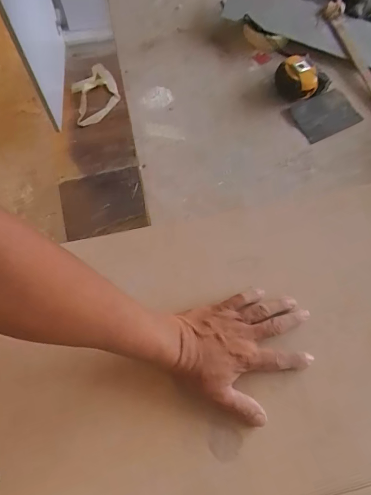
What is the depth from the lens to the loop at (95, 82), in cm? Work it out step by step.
Edges: (77, 123), (117, 87)
Real size across the line of sight ≈ 24.4 cm
Apparent size = √((117 − 77)² + (123 − 87)²) = 54 px
Focal length ≈ 360 px
Distance = focal length × real size ÷ apparent size = 360 × 24.4 ÷ 54 = 162.7 cm
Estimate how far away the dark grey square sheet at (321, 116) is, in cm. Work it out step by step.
Edges: (296, 127), (350, 102)
Real size across the line of sight ≈ 10.1 cm
Apparent size = √((350 − 296)² + (127 − 102)²) = 60 px
Distance = focal length × real size ÷ apparent size = 360 × 10.1 ÷ 60 = 60.6 cm
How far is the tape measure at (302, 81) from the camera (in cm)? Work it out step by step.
Edges: (274, 81), (330, 81)
Real size across the line of sight ≈ 9.6 cm
Apparent size = 330 − 274 = 56 px
Distance = focal length × real size ÷ apparent size = 360 × 9.6 ÷ 56 = 61.7 cm
